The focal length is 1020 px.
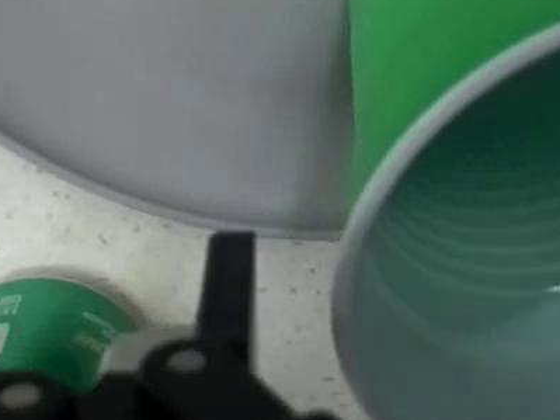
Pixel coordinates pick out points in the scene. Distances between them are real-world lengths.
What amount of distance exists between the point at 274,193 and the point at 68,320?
0.06 meters

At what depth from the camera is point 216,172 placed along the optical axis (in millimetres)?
265

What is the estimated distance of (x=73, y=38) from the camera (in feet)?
0.81

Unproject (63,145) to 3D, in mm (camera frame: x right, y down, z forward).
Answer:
(-54, -16, 255)

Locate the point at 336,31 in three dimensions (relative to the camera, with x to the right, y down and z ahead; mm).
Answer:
(14, -44, 252)

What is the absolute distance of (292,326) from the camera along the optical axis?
0.31 m

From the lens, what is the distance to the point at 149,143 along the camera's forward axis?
260 mm

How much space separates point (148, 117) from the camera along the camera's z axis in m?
0.26

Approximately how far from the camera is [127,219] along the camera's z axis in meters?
0.28

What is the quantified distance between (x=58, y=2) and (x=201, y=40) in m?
0.04

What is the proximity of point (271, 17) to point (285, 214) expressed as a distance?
5.3cm

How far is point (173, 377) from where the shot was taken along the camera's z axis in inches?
4.49

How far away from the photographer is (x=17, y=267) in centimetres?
28.9

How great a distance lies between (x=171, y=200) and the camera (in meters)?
0.27

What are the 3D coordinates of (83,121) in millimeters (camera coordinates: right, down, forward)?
(-49, -22, 255)
